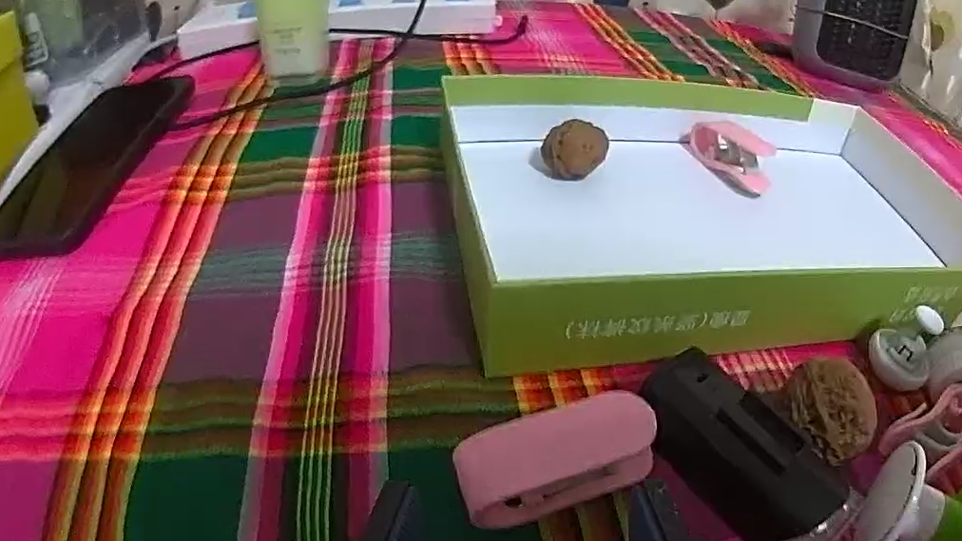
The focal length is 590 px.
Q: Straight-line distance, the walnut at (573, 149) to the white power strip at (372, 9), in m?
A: 0.255
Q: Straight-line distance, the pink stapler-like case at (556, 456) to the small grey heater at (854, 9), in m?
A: 0.486
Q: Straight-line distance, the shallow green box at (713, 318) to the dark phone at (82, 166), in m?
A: 0.302
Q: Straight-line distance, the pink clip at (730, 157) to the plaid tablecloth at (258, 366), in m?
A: 0.224
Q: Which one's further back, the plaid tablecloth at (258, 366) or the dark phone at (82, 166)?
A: dark phone
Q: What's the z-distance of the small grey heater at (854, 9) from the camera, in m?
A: 0.381
